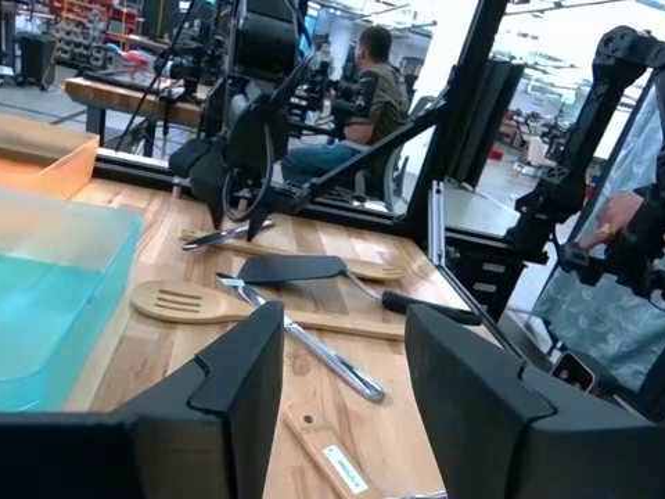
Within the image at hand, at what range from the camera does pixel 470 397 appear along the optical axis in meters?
0.07

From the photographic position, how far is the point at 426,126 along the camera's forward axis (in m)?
0.74

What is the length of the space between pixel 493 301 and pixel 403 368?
498mm

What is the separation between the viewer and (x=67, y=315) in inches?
13.83

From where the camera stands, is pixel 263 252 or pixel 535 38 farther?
pixel 535 38

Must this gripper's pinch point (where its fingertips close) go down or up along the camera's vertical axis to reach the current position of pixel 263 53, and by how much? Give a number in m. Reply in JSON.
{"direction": "up", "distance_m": 0.226}

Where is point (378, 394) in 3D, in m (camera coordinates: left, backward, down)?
(-0.036, -0.357, 0.115)

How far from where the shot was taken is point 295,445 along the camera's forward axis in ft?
0.96

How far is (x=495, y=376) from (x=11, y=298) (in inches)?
15.84

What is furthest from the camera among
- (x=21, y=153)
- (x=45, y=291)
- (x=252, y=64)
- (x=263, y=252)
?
(x=21, y=153)

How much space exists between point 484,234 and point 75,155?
25.43 inches

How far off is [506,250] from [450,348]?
2.505 ft

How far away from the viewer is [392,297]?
502mm

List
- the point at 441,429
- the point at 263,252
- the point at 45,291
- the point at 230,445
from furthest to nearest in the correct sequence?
the point at 263,252
the point at 45,291
the point at 441,429
the point at 230,445

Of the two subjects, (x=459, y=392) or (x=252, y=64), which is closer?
(x=459, y=392)

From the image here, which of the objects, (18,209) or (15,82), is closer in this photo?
(18,209)

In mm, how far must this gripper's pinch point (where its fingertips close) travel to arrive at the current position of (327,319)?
331

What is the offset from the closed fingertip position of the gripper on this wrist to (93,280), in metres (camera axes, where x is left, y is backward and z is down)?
(0.225, -0.292, 0.009)

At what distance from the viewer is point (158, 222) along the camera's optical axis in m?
0.55

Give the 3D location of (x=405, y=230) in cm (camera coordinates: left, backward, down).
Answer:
(-12.5, -78.8, -3.2)

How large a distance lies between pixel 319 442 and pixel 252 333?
23.8cm

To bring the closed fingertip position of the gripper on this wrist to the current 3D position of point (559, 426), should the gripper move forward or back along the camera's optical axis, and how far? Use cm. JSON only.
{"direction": "back", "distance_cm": 5.3}

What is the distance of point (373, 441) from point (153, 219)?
0.39 meters

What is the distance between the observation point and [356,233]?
2.344ft

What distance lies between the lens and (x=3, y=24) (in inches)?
136.28

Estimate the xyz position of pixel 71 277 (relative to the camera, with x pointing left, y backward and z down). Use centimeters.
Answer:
(24.0, -39.7, 2.6)

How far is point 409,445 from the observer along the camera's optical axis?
31.8 cm
